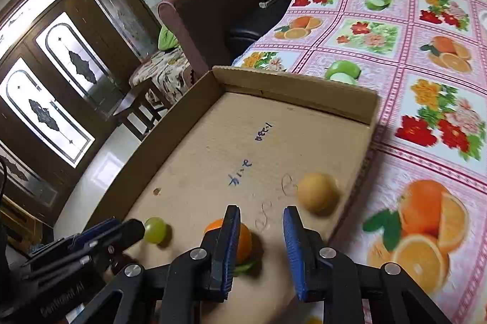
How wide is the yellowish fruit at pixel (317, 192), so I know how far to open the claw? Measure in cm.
approximately 2.8 cm

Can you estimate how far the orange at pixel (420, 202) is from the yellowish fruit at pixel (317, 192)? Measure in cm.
approximately 8.1 cm

